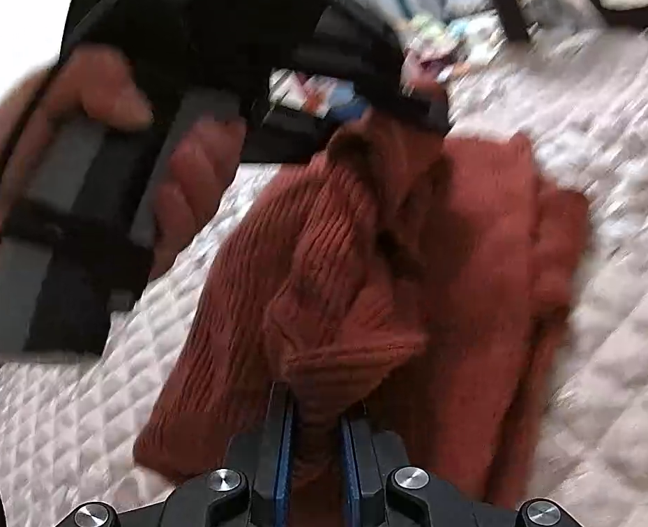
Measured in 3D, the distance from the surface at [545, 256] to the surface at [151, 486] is 24.3 centimetres.
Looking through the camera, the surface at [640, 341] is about 14.6 centimetres away.
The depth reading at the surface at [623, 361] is 14.5 centimetres.
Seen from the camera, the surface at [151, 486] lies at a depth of 20.5 centimetres.
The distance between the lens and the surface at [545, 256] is 18.7 centimetres.
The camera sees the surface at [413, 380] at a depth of 15.0 centimetres.
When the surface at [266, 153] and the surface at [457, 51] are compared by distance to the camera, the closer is the surface at [266, 153].
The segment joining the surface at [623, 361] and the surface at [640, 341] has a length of 1.3 centimetres.
